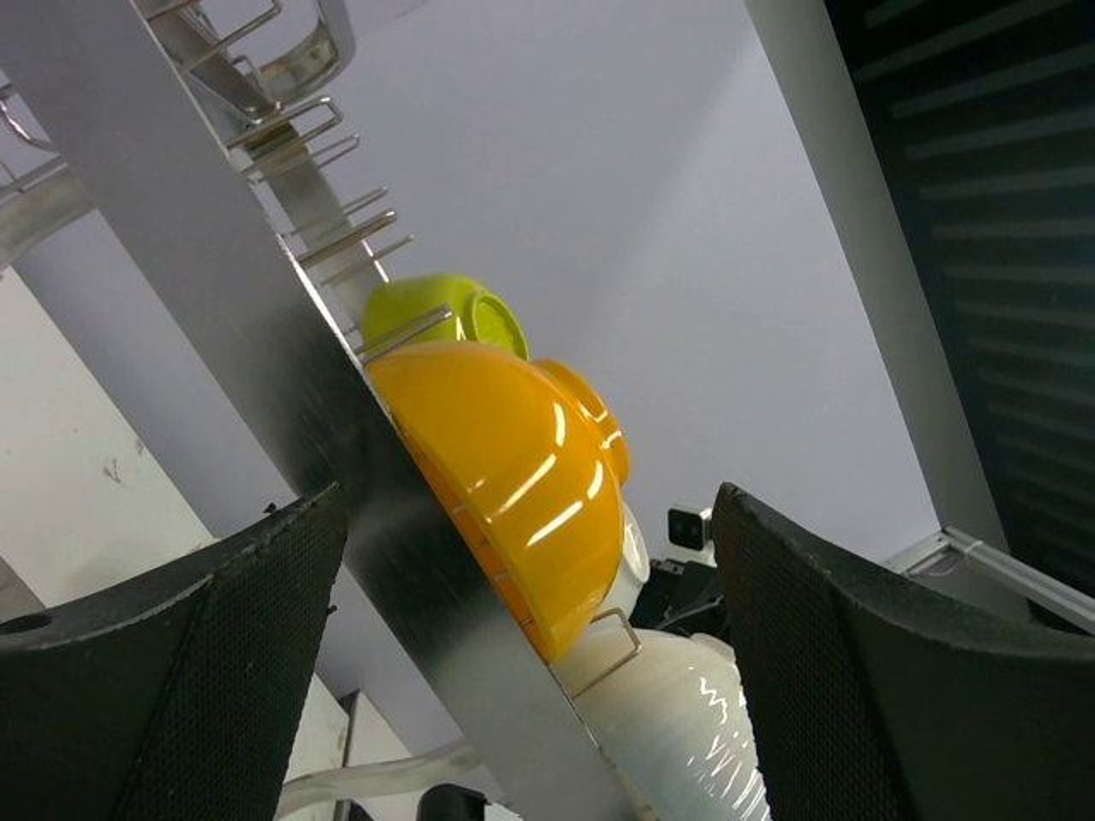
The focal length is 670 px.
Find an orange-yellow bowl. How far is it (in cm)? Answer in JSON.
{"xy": [515, 443], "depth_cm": 18.5}
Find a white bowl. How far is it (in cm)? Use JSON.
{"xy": [668, 717], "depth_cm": 20.8}
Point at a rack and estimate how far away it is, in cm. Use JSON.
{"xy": [173, 132], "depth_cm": 14.7}
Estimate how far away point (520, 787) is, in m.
0.194
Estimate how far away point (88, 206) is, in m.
0.321
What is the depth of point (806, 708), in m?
0.095
